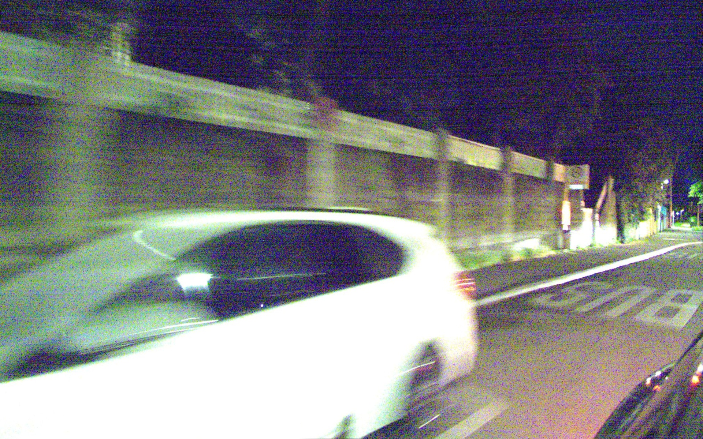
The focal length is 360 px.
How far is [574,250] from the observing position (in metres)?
14.7

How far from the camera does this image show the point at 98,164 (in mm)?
4589

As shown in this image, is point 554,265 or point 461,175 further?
point 554,265

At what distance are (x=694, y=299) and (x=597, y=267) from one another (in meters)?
4.28

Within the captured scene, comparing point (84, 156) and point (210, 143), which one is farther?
point (210, 143)

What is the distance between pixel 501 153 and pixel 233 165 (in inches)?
355

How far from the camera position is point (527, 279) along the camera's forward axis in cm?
828

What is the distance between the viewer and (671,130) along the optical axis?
2468 centimetres

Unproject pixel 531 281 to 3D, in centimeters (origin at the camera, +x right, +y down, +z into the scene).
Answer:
(408, 142, 806)

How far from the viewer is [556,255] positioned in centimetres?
1277

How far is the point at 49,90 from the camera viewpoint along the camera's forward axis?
439 cm

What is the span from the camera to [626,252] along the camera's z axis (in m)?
14.8

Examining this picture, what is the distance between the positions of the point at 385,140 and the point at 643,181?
20.7 meters

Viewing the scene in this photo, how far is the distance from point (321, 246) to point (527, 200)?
1126cm

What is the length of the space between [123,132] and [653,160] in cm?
2901

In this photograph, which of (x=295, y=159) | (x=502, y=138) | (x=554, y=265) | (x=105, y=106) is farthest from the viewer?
(x=502, y=138)

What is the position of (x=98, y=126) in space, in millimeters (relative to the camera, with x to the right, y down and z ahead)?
(-3150, -1093, 4610)

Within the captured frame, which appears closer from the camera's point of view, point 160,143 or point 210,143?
point 160,143

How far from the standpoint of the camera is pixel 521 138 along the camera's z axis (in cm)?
1469

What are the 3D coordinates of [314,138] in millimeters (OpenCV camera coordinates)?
(-606, -1382, 6785)

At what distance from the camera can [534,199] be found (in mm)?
12897

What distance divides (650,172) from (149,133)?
93.1ft

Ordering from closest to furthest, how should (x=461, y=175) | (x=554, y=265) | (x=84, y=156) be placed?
(x=84, y=156)
(x=461, y=175)
(x=554, y=265)
